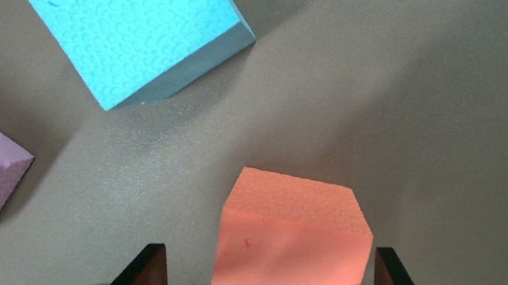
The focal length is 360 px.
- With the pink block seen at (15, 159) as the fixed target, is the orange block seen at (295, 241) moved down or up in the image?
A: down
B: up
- B: up
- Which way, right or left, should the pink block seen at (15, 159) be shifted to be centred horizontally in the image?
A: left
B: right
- B: right
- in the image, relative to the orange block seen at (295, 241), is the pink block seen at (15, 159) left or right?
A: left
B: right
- A: left
